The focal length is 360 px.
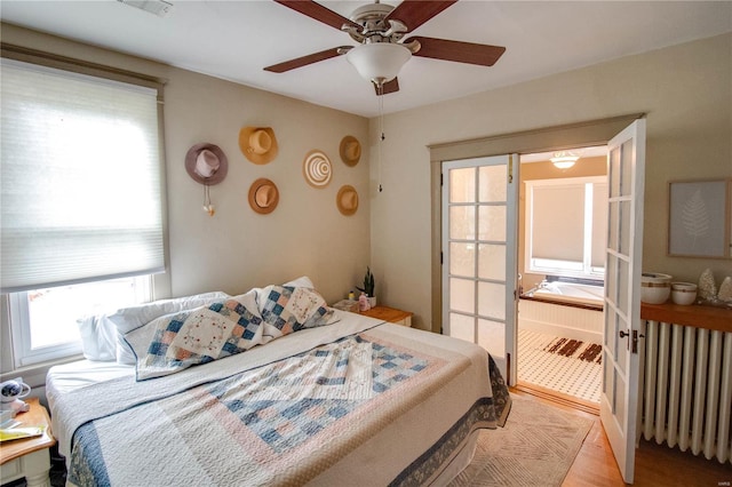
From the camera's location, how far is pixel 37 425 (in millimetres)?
1613

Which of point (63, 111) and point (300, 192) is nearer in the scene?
point (63, 111)

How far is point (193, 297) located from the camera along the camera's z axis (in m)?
2.33

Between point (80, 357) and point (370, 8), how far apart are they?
241 cm

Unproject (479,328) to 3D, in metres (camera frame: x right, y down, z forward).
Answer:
(1.01, 0.76, 3.18)

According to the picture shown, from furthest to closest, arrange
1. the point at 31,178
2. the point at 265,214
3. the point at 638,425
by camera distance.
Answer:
the point at 265,214 → the point at 638,425 → the point at 31,178

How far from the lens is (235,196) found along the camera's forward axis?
8.94 ft

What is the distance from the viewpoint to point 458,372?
6.14ft

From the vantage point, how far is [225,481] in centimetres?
109

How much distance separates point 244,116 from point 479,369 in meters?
2.44

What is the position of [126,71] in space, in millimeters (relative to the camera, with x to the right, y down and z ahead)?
(-1451, -1043, 2158)

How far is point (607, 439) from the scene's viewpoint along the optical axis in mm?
2309

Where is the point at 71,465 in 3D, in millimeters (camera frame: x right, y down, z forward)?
(-1097, 829, 1327)

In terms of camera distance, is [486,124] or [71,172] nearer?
[71,172]

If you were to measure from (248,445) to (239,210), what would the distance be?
188 cm

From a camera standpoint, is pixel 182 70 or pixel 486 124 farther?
pixel 486 124

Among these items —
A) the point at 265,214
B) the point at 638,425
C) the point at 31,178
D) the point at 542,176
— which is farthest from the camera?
the point at 542,176

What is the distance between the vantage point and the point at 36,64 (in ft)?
6.09

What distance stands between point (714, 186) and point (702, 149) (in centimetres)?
23

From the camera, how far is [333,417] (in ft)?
4.65

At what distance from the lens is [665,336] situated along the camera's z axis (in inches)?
82.3

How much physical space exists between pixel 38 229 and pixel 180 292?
32.7 inches

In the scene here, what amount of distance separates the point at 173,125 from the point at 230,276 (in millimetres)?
1122
